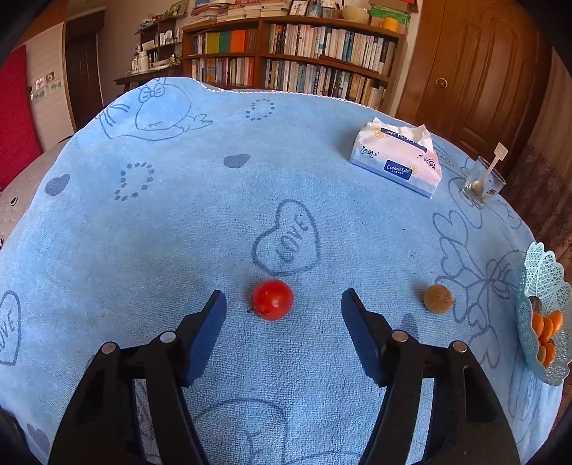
### Estimate the camera's range to the tissue pack located at (x=397, y=161).
1. 242 mm 2. 118 mm 3. 58 mm
1

### Based on this photo, what's the distance between the brown round fruit located at (x=437, y=299) and the small red fruit located at (x=272, y=299)?
1. 134 mm 2. 229 mm
1

### From where this photo was taken, how far away is the brown round fruit located at (x=437, y=299)?
1. 27 mm 2. 144 mm 3. 47 mm 4. 82 mm
2

### From this vantage point, how far off is the small red fruit located at (x=272, y=299)?
1. 131 mm 2. 263 mm
1

### i need the depth for the point at (x=367, y=63)
1. 1145 mm 2. 814 mm
2

